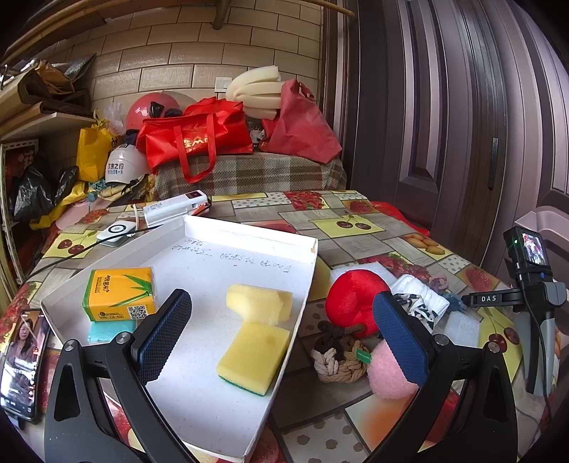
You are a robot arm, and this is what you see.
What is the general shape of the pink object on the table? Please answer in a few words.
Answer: Roughly round
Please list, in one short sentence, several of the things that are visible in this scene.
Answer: The scene contains a white bin, an orange packet, pale yellow blocks, a red rounded object, a pink rounded object, a phone and red bags.
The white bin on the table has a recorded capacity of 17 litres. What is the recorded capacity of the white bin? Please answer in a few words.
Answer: 17 litres
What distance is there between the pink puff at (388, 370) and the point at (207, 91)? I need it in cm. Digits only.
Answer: 115.0
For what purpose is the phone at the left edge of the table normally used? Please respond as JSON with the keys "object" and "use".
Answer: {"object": "phone", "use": "communicating with other people"}
